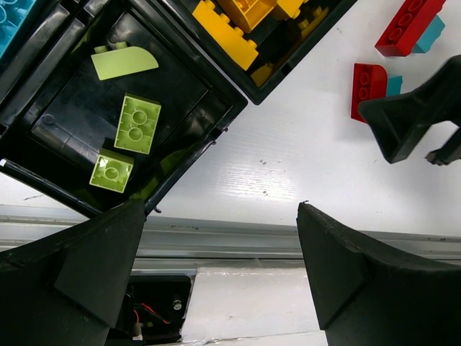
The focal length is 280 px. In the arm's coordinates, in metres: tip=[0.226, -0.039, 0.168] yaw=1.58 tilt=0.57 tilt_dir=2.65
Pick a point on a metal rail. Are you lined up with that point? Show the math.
Metal rail: pixel (238, 241)
Where the gripper would land: (192, 158)
Gap right in the image ≈ 0.070 m
Gap up in the image ≈ -0.157 m
Image right, in the arm's axes = (cos(yaw), sin(yaw)) = (cos(1.58), sin(1.58)) = (-0.009, 1.000)
Image up, in the arm's axes = (-sin(yaw), cos(yaw)) = (-1.000, -0.009)
Move = gap right * image right + gap up * image up = 0.070 * (-0.009, 1.000) + (-0.157) * (-1.000, -0.009) = (0.156, 0.071) m
New position = tip + move = (0.226, -0.039) + (0.156, 0.071) = (0.382, 0.032) m
Length of the move = sqrt(0.156^2 + 0.071^2) = 0.171 m
Lined up (within 0.02 m)? 0.171 >= 0.02, so no
